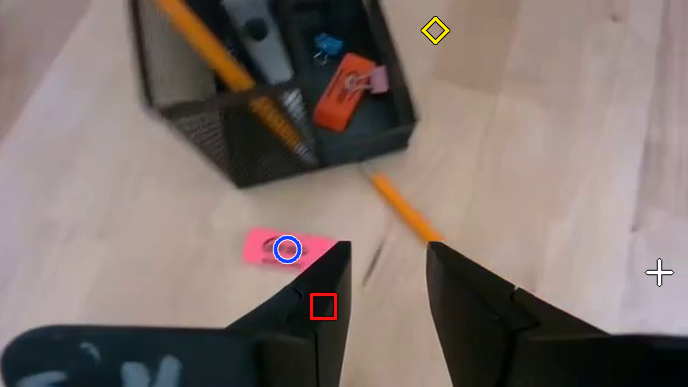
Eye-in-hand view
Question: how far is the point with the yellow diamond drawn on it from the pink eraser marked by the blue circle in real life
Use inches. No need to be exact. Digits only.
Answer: 7

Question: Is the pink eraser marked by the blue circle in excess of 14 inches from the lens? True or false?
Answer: False

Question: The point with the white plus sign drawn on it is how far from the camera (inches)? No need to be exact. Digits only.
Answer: 8

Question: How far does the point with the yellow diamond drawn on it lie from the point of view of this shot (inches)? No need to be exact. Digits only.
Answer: 9

